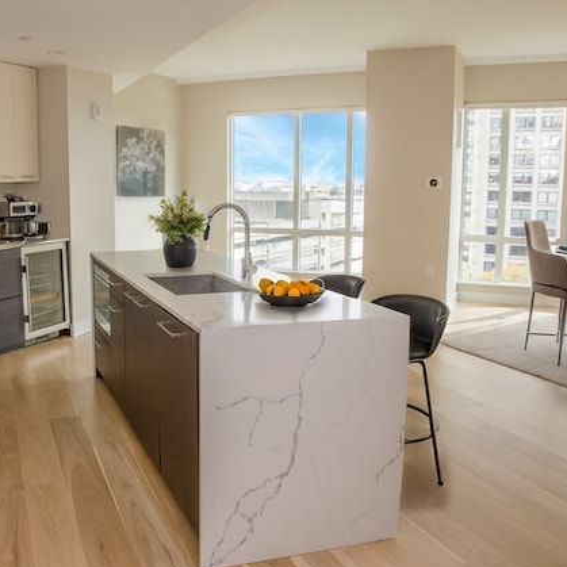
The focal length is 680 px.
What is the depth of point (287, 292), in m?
2.650
